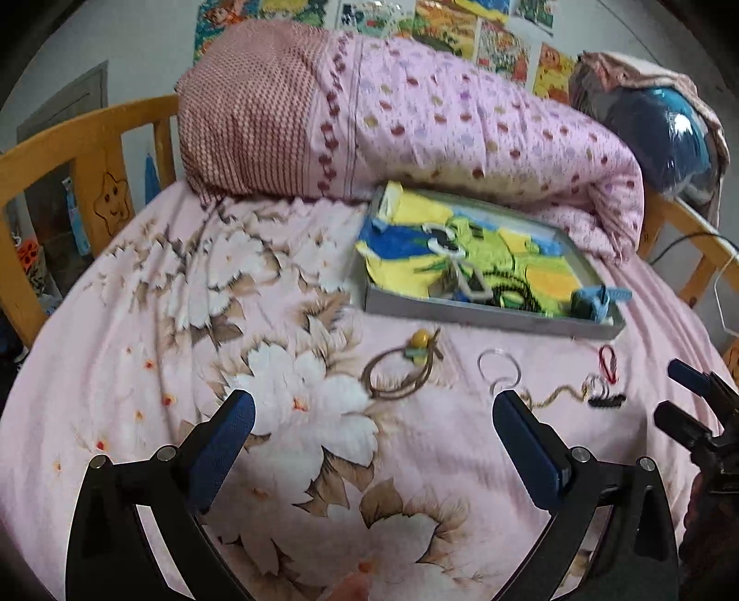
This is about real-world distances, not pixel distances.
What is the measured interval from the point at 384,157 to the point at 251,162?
0.20 meters

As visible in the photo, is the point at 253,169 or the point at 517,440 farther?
the point at 253,169

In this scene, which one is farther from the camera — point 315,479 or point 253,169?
point 253,169

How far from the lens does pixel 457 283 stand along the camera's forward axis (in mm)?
270

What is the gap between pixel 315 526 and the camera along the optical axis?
0.422 feet

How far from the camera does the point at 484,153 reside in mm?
350

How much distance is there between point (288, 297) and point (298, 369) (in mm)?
82

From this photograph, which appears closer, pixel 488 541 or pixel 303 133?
pixel 488 541

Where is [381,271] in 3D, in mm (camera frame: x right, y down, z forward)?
(11, -45, 309)

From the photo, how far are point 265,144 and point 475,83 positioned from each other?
36.7 cm

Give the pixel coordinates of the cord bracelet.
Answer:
[402,370]

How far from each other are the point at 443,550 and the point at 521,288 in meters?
0.31

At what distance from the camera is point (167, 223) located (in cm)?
31.2

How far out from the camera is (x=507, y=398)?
9.7 centimetres

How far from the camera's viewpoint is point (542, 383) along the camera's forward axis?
22.8cm

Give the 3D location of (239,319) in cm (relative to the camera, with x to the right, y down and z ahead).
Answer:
(-11.9, 0.7, 23.7)

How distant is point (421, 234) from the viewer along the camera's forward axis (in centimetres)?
38.8

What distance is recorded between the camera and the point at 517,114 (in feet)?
1.11
